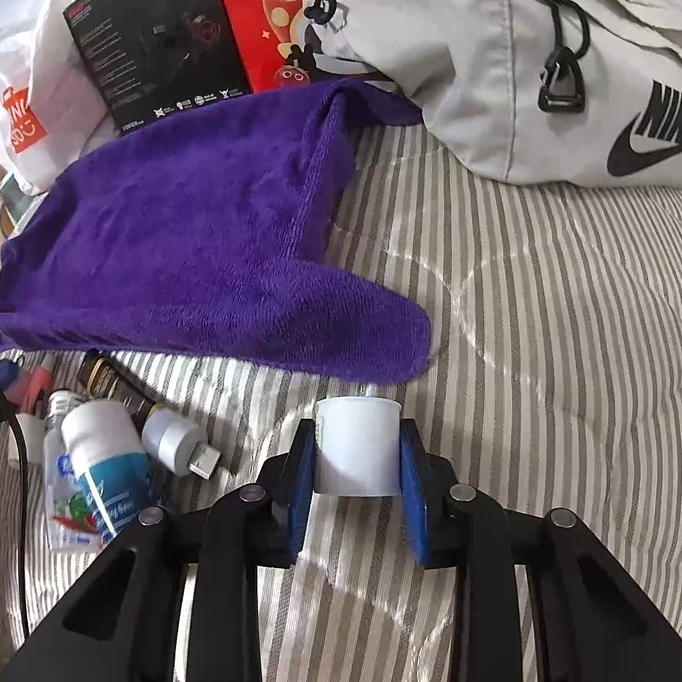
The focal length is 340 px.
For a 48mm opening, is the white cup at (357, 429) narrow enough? Yes
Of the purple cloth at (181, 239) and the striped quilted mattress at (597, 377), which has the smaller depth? The striped quilted mattress
